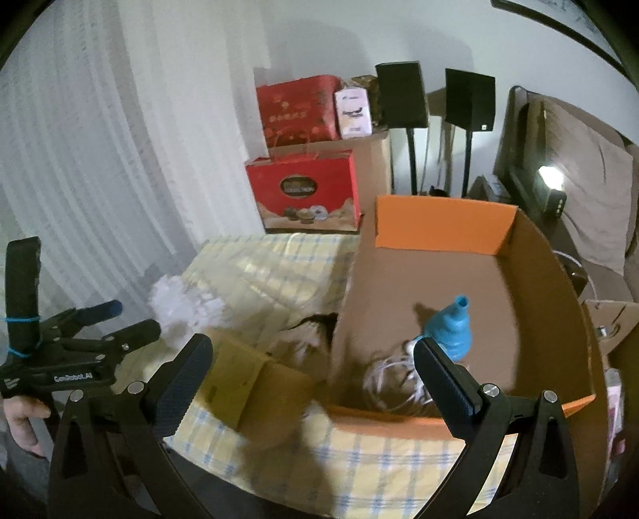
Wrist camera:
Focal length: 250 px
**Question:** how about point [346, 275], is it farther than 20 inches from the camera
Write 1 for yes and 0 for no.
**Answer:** 0

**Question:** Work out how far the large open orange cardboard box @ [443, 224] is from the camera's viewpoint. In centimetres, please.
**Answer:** 33.2

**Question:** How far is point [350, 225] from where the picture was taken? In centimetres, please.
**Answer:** 74.4

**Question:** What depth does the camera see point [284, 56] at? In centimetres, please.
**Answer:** 74.5

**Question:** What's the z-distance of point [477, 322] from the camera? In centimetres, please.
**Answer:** 25.5

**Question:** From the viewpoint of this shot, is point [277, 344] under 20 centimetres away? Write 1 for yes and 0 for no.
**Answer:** 0

